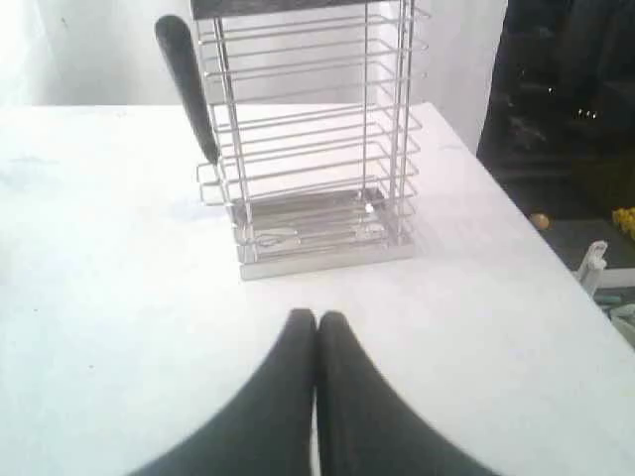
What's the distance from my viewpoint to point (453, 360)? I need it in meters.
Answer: 0.325 meters.
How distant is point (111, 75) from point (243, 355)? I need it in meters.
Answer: 0.682 meters.
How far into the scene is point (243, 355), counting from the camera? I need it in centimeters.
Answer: 33.2 centimeters.
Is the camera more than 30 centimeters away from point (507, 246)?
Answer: Yes.
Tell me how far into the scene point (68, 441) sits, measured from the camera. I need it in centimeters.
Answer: 28.2 centimeters.
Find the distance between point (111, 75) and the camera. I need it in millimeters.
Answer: 844 millimeters.
